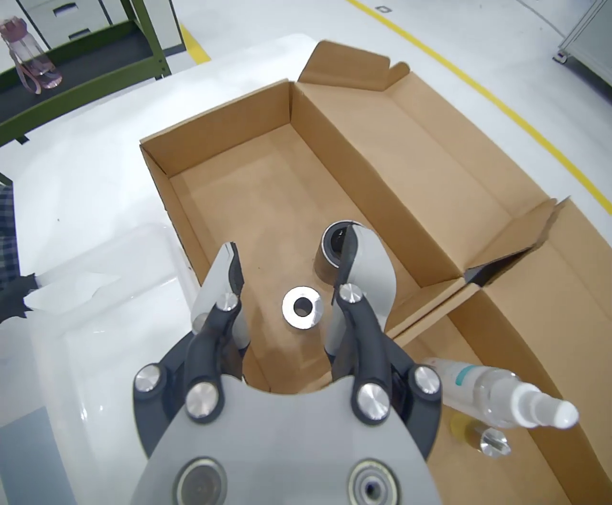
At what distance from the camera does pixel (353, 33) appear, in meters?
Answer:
Estimated at 1.55 m.
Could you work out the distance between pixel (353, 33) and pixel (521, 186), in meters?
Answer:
Around 1.89 m, point to point.
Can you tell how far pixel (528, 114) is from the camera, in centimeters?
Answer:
It's about 129 cm away.
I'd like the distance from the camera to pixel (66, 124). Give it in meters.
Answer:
Close to 0.37 m.
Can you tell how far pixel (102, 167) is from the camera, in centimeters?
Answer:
Roughly 34 cm.
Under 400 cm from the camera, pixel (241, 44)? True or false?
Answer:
True
